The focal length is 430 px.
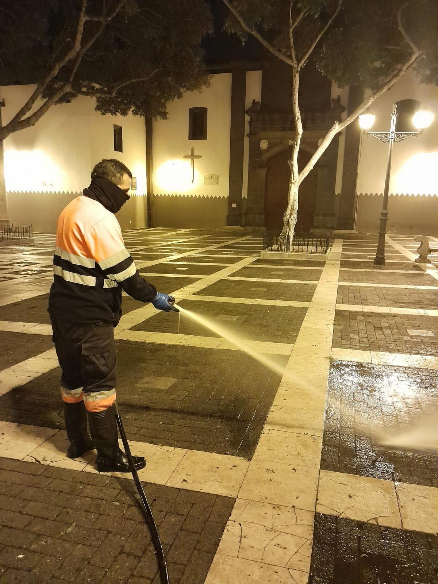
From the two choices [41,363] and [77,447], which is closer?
[77,447]

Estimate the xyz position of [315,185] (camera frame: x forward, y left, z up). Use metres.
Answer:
(23.08, -5.19, 5.70)

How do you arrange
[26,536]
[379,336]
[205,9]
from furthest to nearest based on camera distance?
[205,9] > [379,336] > [26,536]

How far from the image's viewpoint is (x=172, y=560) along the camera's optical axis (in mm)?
2246

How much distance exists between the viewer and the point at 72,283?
107 inches

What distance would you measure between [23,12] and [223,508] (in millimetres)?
17127

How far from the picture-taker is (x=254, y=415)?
3779 mm

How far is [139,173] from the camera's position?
24531mm

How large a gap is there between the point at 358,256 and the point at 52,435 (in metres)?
13.1

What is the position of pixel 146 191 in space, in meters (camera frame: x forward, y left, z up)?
(25.66, 4.30, 5.99)

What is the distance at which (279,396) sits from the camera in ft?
13.5

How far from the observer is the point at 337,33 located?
41.8 ft

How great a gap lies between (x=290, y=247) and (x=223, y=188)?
1142 cm

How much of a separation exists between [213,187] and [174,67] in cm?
791

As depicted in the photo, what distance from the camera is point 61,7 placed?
16.6 meters

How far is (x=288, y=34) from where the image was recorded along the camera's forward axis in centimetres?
1217

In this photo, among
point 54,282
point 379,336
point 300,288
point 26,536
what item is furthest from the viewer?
point 300,288

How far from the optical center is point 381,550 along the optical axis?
7.64ft

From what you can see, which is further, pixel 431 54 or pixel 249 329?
pixel 431 54

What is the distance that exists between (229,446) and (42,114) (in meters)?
15.6

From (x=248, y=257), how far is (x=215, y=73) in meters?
14.4

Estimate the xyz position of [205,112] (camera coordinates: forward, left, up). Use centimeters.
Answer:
(2400, 74, 1002)

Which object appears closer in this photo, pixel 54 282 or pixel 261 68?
pixel 54 282
